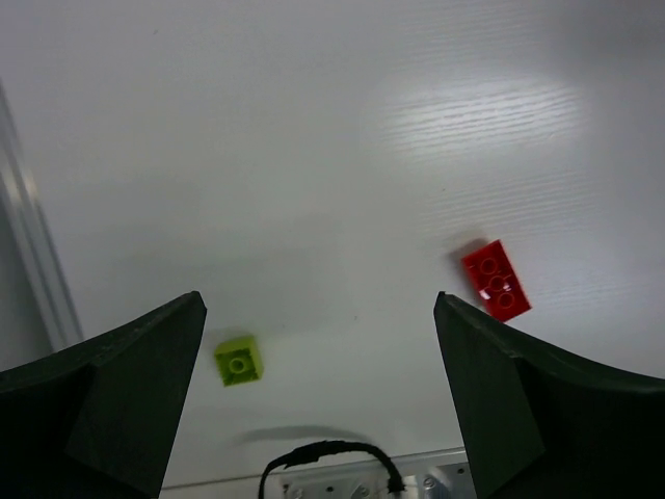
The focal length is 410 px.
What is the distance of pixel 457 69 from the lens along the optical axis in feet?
0.977

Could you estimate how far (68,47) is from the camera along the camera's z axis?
293 mm

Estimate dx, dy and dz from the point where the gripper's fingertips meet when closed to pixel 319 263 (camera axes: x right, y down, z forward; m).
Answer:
(-0.007, -0.008, 0.181)

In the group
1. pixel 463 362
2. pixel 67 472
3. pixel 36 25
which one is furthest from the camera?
pixel 36 25

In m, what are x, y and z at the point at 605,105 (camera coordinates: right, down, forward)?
(0.203, -0.109, 0.304)

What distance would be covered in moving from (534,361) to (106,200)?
1.081ft

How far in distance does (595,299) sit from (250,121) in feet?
1.037

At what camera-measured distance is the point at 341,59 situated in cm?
29.6

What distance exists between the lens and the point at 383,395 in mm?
358

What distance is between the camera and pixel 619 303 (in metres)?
0.339

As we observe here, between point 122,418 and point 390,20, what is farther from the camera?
point 390,20

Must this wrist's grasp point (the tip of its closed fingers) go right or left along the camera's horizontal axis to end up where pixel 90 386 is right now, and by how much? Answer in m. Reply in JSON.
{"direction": "left", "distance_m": 0.042}

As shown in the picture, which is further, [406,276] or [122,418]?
[406,276]

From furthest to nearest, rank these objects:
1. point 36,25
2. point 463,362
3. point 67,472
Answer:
1. point 36,25
2. point 463,362
3. point 67,472

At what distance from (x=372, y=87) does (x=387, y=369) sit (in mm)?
230

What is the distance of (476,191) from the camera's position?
31.8 cm

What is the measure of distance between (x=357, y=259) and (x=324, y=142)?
0.095m

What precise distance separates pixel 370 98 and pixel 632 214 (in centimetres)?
22.9

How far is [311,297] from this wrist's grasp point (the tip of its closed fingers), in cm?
19.0

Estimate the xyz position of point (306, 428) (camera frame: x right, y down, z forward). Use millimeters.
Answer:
(-27, 161, 365)

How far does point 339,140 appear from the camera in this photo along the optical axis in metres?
0.309

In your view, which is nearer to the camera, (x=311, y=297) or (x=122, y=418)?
(x=122, y=418)

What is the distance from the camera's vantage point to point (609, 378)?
67mm

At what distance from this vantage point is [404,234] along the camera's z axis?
0.326 m

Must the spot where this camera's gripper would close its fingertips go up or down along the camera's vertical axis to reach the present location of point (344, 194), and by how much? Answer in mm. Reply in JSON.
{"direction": "up", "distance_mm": 61}

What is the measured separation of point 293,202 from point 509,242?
17.6cm

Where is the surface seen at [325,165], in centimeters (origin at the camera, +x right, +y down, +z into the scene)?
(-0.8, -6.5, 31.3)
